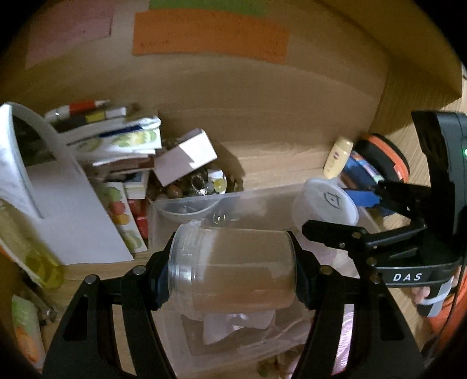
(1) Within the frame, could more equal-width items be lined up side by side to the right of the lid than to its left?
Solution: No
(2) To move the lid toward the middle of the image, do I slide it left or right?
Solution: Left
